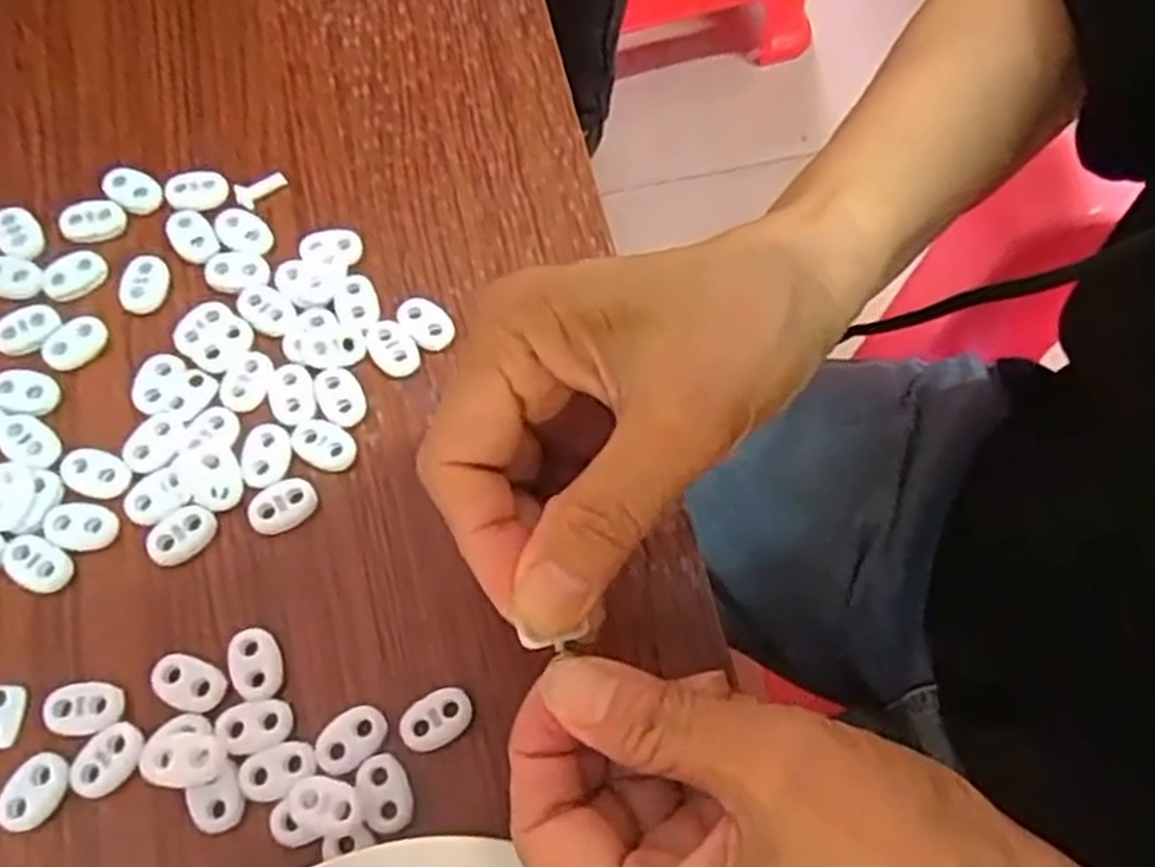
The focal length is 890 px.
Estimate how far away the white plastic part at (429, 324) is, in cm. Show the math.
Endpoints: (405, 300), (449, 345)
True size ≈ 2.3 cm
Apparent size = sqrt((449 - 405)^2 + (345 - 300)^2) = 63 px
Distance from the camera = focal length * true size / apparent size = 890 * 2.3 / 63 = 32.5 cm
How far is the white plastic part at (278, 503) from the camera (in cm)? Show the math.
Endpoints: (249, 523), (316, 491)
True size ≈ 2.5 cm
Apparent size = sqrt((316 - 249)^2 + (523 - 491)^2) = 74 px
Distance from the camera = focal length * true size / apparent size = 890 * 2.5 / 74 = 30.1 cm
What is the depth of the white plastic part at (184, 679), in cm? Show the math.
Endpoints: (151, 684), (228, 684)
True size ≈ 2.4 cm
Apparent size = 228 - 151 = 77 px
Distance from the camera = focal length * true size / apparent size = 890 * 2.4 / 77 = 27.7 cm
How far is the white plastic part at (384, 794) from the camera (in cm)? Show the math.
Endpoints: (374, 754), (395, 834)
True size ≈ 2.5 cm
Apparent size = sqrt((395 - 374)^2 + (834 - 754)^2) = 83 px
Distance from the camera = focal length * true size / apparent size = 890 * 2.5 / 83 = 26.8 cm
